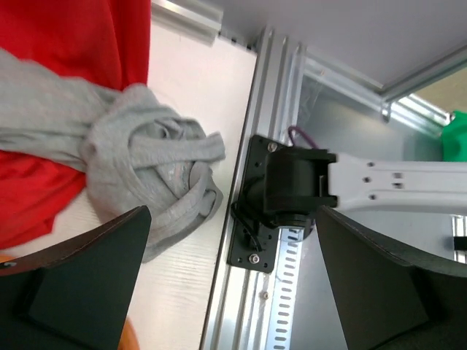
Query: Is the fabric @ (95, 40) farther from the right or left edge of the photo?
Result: Right
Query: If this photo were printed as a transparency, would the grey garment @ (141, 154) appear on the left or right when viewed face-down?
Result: Right
